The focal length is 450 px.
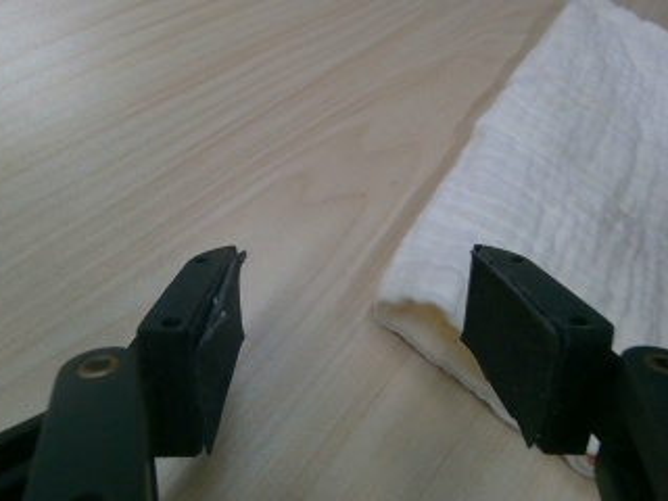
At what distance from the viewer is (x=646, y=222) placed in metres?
0.203

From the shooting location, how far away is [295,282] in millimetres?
147

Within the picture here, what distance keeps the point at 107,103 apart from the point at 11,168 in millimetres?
42

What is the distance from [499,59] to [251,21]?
5.20 inches

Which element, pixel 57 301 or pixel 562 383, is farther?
pixel 57 301

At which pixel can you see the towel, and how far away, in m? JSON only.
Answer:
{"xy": [600, 157], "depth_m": 0.216}

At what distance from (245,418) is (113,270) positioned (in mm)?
59

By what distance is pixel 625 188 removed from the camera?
21.0 cm

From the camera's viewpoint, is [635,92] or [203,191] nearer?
[203,191]

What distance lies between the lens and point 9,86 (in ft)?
0.516

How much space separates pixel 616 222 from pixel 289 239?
0.465 feet

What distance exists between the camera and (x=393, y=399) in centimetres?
13.6

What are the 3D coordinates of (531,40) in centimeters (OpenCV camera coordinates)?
(11.3, -12.0, 26.4)

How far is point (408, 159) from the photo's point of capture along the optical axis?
18.9 centimetres

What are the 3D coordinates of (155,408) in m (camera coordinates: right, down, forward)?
(-0.028, 0.025, 0.069)

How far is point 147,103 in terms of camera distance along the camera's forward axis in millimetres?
169

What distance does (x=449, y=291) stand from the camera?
148 millimetres

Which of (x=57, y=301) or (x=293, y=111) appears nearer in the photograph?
(x=57, y=301)
